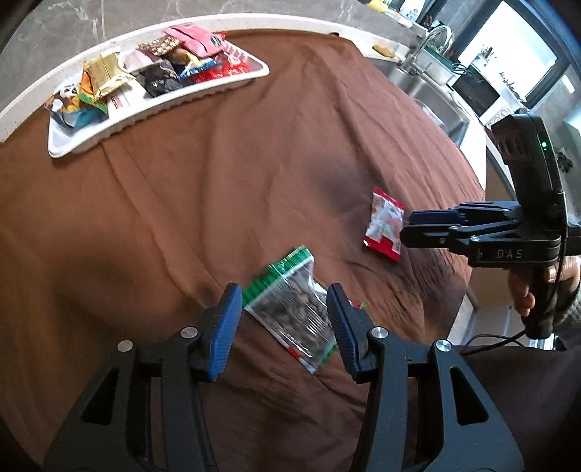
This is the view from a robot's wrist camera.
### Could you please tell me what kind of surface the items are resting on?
A table with a brown cloth

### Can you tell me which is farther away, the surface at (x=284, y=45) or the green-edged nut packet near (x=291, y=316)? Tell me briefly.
the surface at (x=284, y=45)

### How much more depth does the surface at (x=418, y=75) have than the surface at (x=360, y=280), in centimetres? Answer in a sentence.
Depth difference is 62.7 cm.

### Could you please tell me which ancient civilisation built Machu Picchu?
Machu Picchu was built by the Inca civilisation.

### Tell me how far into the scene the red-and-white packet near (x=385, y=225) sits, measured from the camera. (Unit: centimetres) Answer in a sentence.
The red-and-white packet near (x=385, y=225) sits about 23.5 cm away.

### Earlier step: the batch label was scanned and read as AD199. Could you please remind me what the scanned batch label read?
AD199

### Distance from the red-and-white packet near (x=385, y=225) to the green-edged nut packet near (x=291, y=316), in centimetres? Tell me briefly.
approx 14.7 cm

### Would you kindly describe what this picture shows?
A black gripper reaches toward a clear packet with green edging on a brown cloth, with a smaller red-and-white packet, another robot arm and a white tray of assorted wrapped packets nearby.

